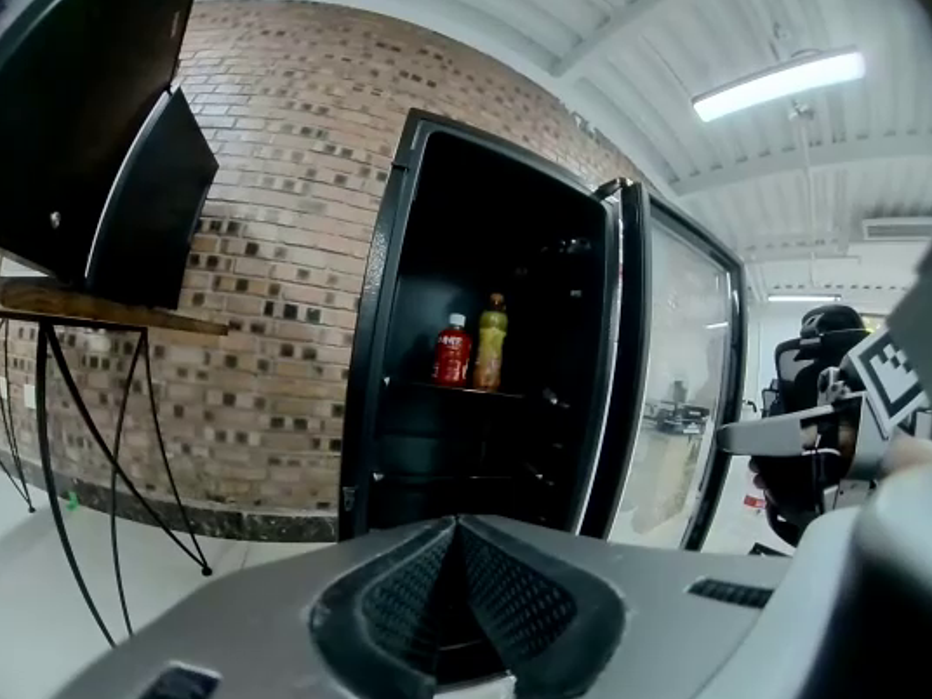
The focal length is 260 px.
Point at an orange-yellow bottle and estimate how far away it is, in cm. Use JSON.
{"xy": [491, 343], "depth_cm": 56.0}
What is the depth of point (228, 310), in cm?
68.9
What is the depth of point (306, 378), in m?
0.81
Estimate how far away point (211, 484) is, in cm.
71.2
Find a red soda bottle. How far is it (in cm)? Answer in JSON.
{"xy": [454, 350], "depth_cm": 49.9}
